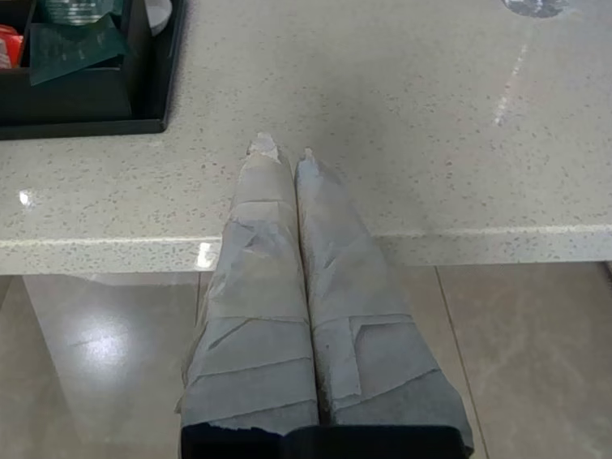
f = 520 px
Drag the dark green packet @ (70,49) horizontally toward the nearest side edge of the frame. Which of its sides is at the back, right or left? right
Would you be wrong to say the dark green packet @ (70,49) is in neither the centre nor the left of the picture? yes
